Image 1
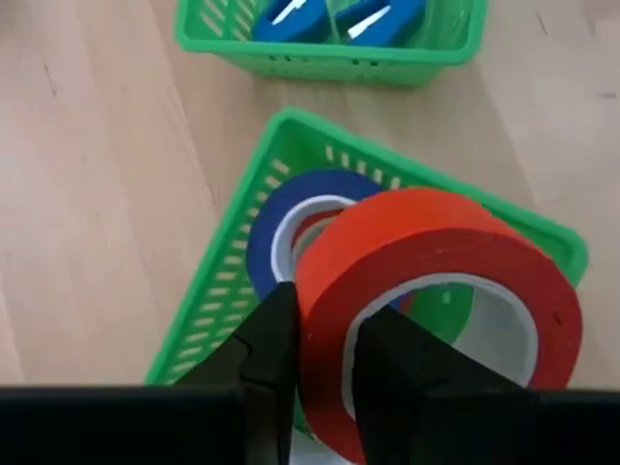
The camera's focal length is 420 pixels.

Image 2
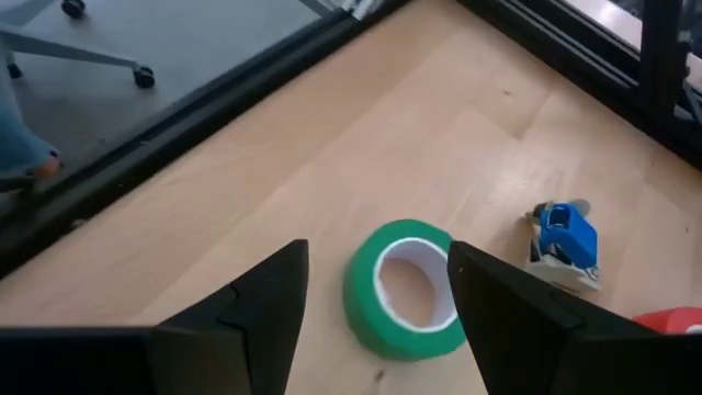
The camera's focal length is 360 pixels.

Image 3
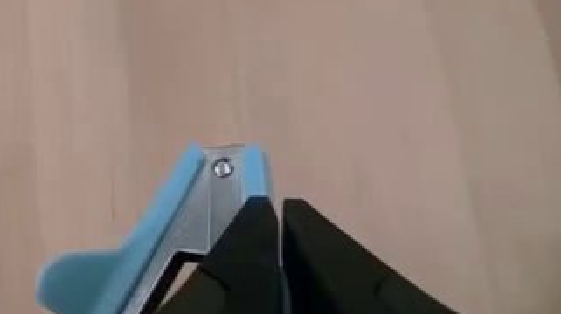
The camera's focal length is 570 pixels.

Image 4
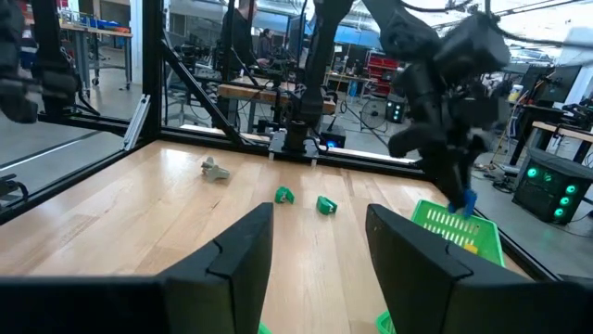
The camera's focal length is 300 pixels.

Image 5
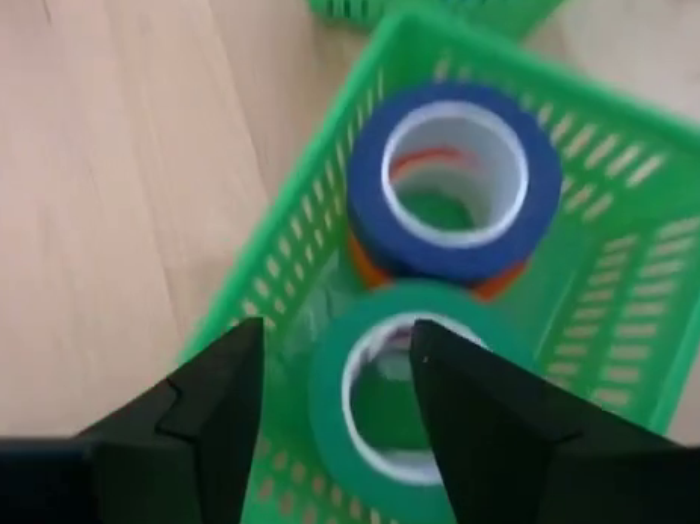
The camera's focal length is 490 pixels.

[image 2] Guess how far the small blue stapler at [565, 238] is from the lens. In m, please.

around 0.17 m

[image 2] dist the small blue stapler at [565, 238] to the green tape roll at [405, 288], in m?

around 0.08 m

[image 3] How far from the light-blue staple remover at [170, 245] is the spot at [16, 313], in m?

around 0.16 m

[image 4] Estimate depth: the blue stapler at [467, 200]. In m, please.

around 0.39 m

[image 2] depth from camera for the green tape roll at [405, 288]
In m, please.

around 0.18 m

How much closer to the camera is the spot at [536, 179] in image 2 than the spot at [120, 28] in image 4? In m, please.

3.95 m

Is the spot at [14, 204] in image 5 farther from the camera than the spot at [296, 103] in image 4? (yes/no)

no

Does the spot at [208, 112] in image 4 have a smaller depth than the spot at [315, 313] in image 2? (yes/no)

no

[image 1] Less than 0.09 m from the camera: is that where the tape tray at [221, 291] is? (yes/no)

no

